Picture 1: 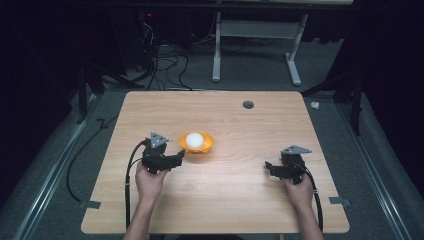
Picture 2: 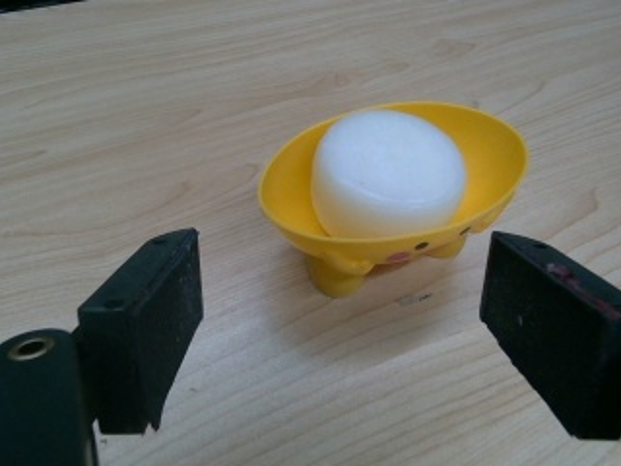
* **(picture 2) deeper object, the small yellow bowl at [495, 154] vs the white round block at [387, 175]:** small yellow bowl
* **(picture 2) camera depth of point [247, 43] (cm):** 33.2
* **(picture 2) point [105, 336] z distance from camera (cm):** 6.6
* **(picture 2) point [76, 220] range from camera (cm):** 22.5
